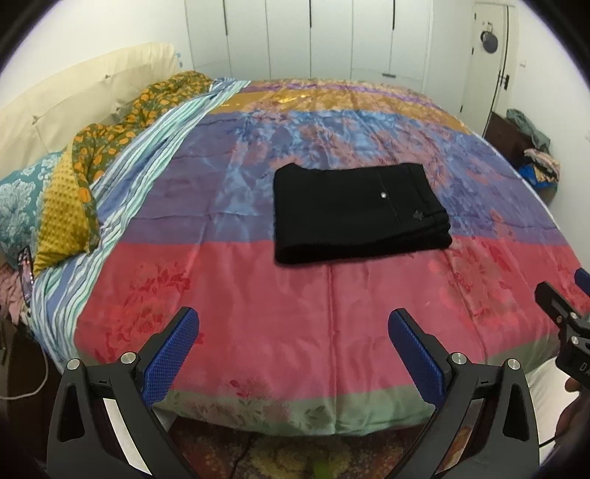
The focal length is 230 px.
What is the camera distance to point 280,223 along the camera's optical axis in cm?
36.7

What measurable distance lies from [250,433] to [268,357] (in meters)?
0.129

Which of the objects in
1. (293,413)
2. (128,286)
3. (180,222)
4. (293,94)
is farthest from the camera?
(293,94)

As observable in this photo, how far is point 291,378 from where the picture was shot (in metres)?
0.227

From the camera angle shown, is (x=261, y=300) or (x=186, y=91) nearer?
(x=261, y=300)

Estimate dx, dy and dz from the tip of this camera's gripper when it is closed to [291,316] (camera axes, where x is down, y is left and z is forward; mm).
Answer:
(60, 0, 158)

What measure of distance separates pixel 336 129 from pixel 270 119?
0.808ft

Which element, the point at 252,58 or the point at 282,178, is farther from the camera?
the point at 252,58

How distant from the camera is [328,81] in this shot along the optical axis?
3.927 ft

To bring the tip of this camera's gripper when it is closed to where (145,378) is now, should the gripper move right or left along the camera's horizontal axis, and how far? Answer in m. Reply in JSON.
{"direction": "left", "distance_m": 0.052}

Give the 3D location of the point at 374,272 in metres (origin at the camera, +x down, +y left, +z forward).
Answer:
(0.043, -0.126, 0.331)

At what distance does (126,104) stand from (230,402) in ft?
4.197

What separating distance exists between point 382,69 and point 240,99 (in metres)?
1.710

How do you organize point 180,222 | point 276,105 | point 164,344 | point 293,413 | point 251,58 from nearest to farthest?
point 164,344 < point 293,413 < point 180,222 < point 276,105 < point 251,58

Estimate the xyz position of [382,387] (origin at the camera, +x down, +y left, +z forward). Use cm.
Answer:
(16.6, -10.5, 21.0)

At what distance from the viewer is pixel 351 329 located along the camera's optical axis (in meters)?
0.270

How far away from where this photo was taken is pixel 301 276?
334 mm

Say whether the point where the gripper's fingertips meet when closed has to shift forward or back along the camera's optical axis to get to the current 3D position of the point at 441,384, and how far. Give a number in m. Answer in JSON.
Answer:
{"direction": "back", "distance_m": 0.074}

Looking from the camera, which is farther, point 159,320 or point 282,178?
point 282,178

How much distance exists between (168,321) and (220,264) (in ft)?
0.409

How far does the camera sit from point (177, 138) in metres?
0.641

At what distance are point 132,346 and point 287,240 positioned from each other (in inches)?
11.31

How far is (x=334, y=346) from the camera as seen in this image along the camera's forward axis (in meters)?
0.255

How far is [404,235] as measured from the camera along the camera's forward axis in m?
0.336

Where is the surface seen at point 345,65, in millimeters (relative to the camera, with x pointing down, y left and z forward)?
(-1746, -521, 1673)

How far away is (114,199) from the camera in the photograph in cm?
47.5

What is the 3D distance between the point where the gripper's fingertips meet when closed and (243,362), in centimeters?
16.4
